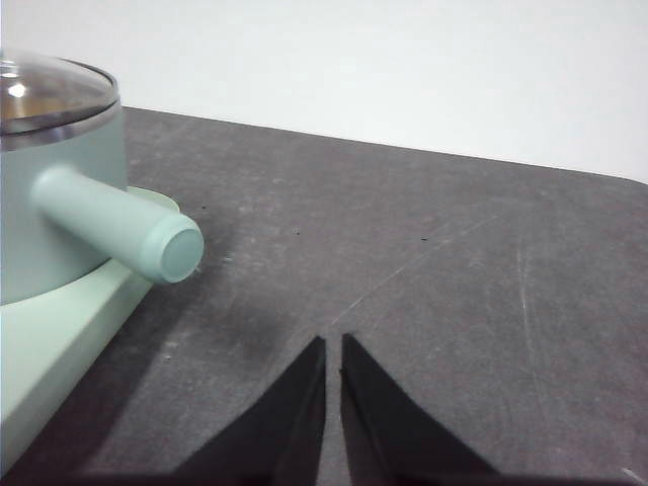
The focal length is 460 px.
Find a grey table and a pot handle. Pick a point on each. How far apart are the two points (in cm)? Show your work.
Grey table: pixel (456, 274), depth ≈ 41.2 cm
Pot handle: pixel (122, 226), depth ≈ 19.4 cm
Offset in the image plane ≈ 20.4 cm
Depth offset = 41.2 - 19.4 = 21.8 cm
Distance = √(offset in the image plane² + depth offset²) = √(20.4² + 21.8²) = 29.9 cm
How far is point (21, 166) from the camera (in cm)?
20.8
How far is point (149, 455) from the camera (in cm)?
23.2
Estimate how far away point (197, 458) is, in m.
0.07
